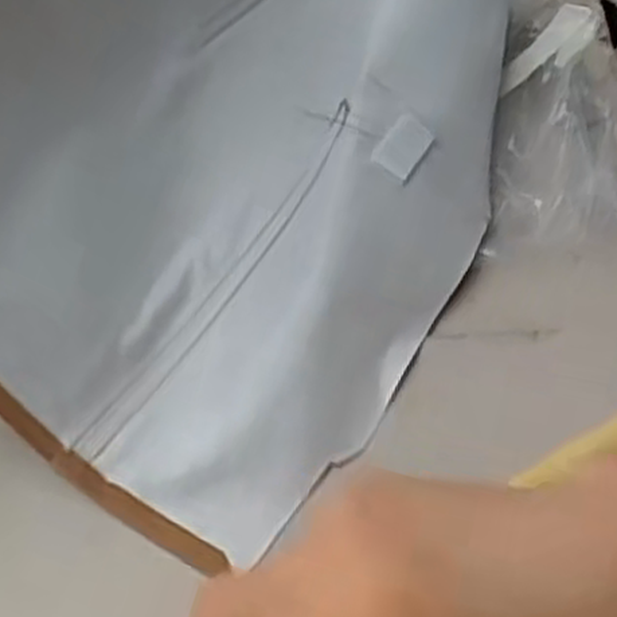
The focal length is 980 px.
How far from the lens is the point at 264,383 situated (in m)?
0.380

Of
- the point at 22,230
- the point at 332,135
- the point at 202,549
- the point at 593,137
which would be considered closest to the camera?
the point at 202,549

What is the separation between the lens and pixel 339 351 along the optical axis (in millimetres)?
394

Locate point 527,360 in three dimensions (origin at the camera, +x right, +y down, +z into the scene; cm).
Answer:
(9.1, 2.1, 40.5)

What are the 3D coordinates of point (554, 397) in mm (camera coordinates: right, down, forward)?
(98, 35, 390)

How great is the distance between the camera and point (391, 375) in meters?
0.397

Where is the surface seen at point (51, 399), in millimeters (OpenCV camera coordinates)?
(-96, 34, 372)

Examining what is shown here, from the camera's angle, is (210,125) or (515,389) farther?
(210,125)

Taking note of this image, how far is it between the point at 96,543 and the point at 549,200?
254mm

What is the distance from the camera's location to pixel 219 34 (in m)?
0.487

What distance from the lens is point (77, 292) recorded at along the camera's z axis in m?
0.394

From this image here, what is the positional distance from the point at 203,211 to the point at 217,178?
0.019m

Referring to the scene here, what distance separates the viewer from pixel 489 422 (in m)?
0.382

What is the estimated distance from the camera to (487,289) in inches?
16.93

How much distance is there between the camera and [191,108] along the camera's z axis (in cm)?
46.2

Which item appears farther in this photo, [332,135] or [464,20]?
[464,20]

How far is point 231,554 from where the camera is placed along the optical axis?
0.352 m

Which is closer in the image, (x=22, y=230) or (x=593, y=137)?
(x=22, y=230)

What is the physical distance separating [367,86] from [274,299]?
12.3cm

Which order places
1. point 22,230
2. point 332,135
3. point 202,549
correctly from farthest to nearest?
point 332,135 > point 22,230 > point 202,549

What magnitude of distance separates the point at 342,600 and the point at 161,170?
0.831 ft

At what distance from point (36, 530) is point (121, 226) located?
13.2cm

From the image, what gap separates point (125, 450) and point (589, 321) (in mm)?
201
